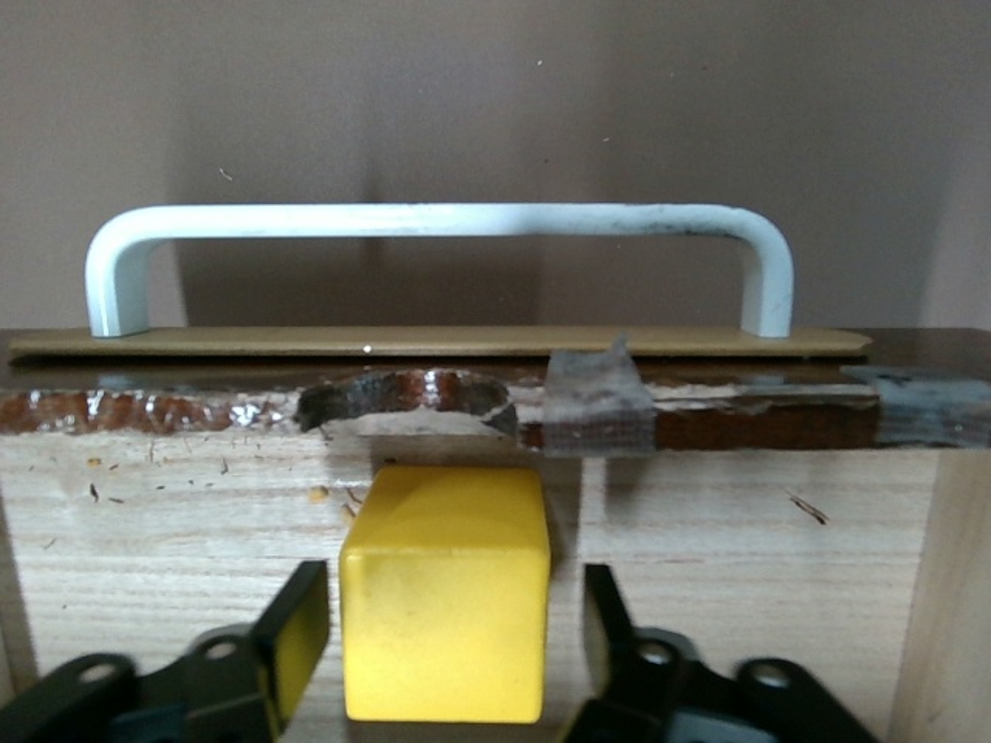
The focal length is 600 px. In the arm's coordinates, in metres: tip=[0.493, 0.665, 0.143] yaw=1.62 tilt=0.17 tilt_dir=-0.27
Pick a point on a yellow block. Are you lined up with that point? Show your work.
Yellow block: at (445, 553)
Spot straight below the gripper: (459, 591)
Offset right in the image ≈ -0.001 m
Offset up in the image ≈ 0.023 m
Image right, in the arm's axes = (cos(yaw), sin(yaw)) = (cos(1.62), sin(1.62)) = (-0.049, 0.999)
Image up, in the arm's axes = (-sin(yaw), cos(yaw)) = (-0.999, -0.049)
Move = offset right × image right + offset up × image up = -0.001 × (-0.049, 0.999) + 0.023 × (-0.999, -0.049) = (-0.023, -0.002) m
Goal = tip + move = (0.493, 0.665) + (-0.023, -0.002) = (0.470, 0.663) m
Distance to move = √((-0.023)² + (-0.002)²) = 0.023 m
Lined up (within 0.02 m)? 0.023 ≥ 0.02, so no
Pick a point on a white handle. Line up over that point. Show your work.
White handle: at (126, 240)
Spot straight below the gripper: (459, 591)
Offset right in the image ≈ -0.075 m
Offset up in the image ≈ 0.095 m
Image right, in the arm's axes = (cos(yaw), sin(yaw)) = (cos(1.62), sin(1.62)) = (-0.049, 0.999)
Image up, in the arm's axes = (-sin(yaw), cos(yaw)) = (-0.999, -0.049)
Move = offset right × image right + offset up × image up = -0.075 × (-0.049, 0.999) + 0.095 × (-0.999, -0.049) = (-0.091, -0.080) m
Goal = tip + move = (0.493, 0.665) + (-0.091, -0.080) = (0.402, 0.585) m
Distance to move = √((-0.091)² + (-0.080)²) = 0.121 m
Lined up before the move (within 0.02 m)? 0.121 ≥ 0.02, so no
